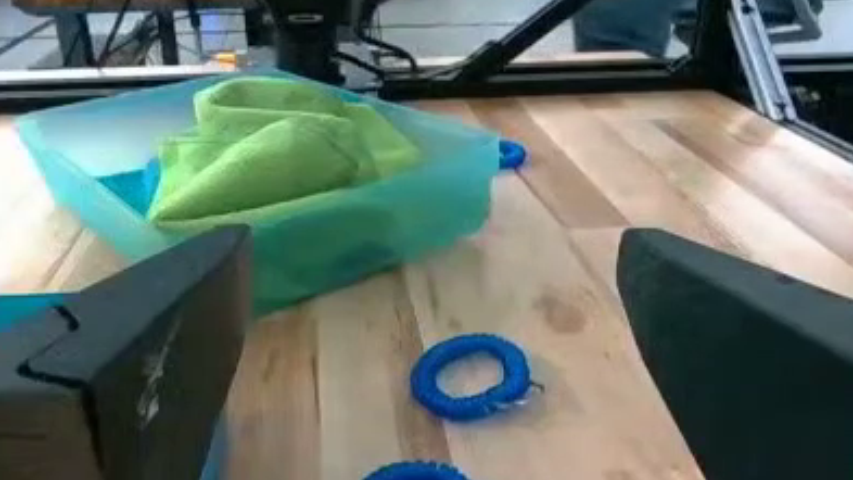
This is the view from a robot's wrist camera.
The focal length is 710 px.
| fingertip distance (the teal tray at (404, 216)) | 286mm |
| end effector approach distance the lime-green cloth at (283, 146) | 264mm |
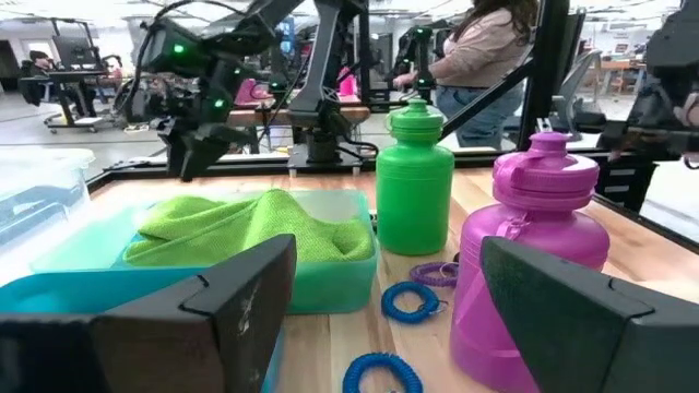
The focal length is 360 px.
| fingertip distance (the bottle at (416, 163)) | 283mm |
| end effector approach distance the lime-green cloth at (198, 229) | 256mm |
